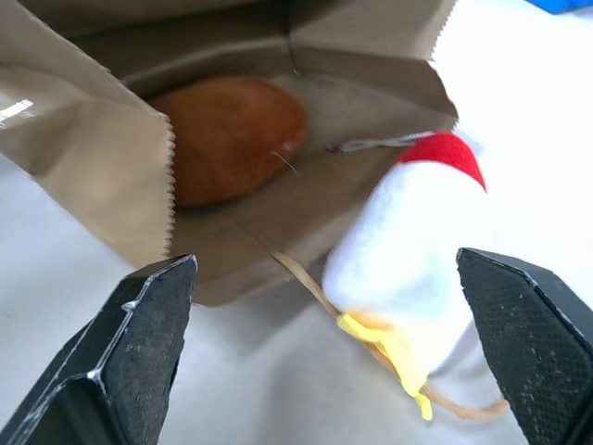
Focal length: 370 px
d(the white toy at pixel x=408, y=242, the rust-brown plush toy at pixel x=228, y=135) (millimeters) ... 107
distant one of the rust-brown plush toy at pixel x=228, y=135, the spot at pixel x=223, y=63 ... spot at pixel x=223, y=63
depth at the white toy at pixel x=408, y=242 (millimeters) ... 128
viewer distance to the spot at pixel x=467, y=206 (millimeters) ... 139
